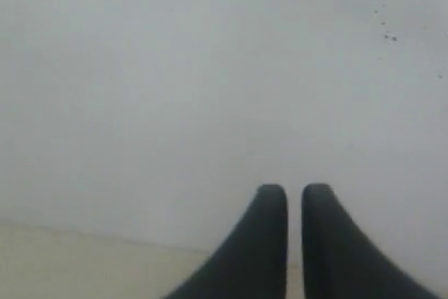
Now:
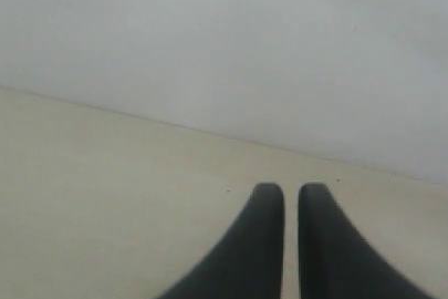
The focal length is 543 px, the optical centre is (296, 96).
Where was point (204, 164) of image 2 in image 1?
hidden
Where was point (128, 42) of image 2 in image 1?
[130, 167]
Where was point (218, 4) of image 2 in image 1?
[214, 129]
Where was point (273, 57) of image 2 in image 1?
[269, 174]
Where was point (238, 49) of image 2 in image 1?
[235, 168]
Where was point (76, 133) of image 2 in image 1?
[80, 262]
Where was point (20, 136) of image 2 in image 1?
[26, 271]
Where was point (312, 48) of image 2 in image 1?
[306, 164]
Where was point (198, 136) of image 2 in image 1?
[199, 254]
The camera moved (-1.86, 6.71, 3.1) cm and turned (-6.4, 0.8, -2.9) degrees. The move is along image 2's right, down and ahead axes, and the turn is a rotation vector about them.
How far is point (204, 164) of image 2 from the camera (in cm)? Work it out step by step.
Match in image 1: hidden, so can't triangulate
Estimated depth ≈ 63.4 cm
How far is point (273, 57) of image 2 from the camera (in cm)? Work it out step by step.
Match in image 1: (269, 174)
Lens distortion: small
With the camera's turn undone = (269, 174) rotated by (6.4, -0.8, 2.9) degrees = (259, 111)
Shift in y = 111 - 57 = 54 px
Pixels from centre = 111 - 96 = 15 px
Depth = (focal length * move down - pixels from centre * move ahead) / shift = (543 * 6.71 - 15 * 3.1) / 54 = (3643.53 - 46.5) / 54 = 3597.03 / 54 = 66.6 cm
